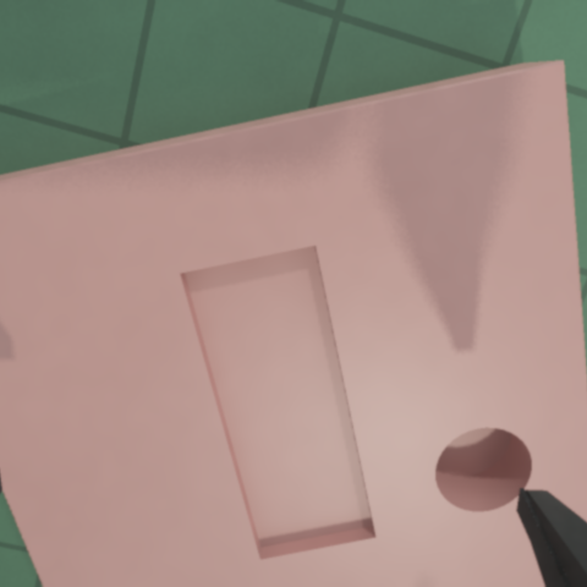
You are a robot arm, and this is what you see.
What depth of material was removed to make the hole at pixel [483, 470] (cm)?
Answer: 1.5
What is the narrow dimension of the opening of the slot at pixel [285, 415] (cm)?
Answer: 3.0
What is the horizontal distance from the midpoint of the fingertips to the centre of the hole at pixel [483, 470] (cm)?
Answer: 5.5
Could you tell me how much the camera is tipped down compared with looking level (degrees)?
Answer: 72
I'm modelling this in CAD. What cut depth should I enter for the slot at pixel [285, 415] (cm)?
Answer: 0.4
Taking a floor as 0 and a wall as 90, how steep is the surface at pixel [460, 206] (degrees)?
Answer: 0
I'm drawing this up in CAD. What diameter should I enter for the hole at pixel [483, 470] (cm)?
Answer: 2.4
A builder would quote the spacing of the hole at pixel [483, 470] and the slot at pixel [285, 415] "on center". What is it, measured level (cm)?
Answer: 5.0
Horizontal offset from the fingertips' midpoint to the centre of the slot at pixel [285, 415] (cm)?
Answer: 0.5
